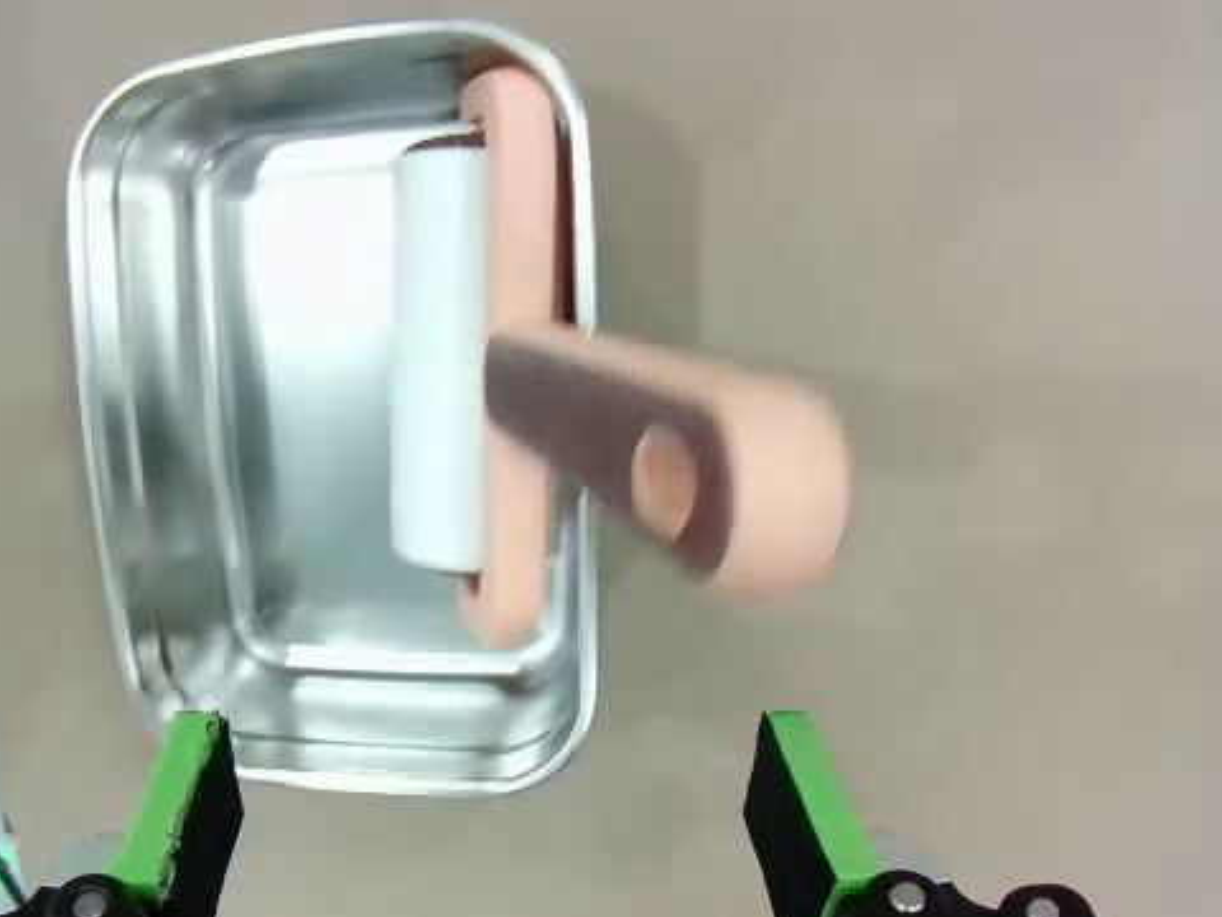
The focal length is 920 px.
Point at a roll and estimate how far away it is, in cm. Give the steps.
Location: (439, 306)
Edges: (436, 569), (441, 141)
Span in the image = √((441 − 436)² + (569 − 141)²) = 428 px
True span ≈ 10.2 cm
Depth = focal length × true span ÷ span in the image = 920 × 10.2 ÷ 428 = 21.9 cm
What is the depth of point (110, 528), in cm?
22.4
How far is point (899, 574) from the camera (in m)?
0.256
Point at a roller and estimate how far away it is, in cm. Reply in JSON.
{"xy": [721, 459], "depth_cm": 9.6}
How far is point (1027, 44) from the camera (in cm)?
21.1
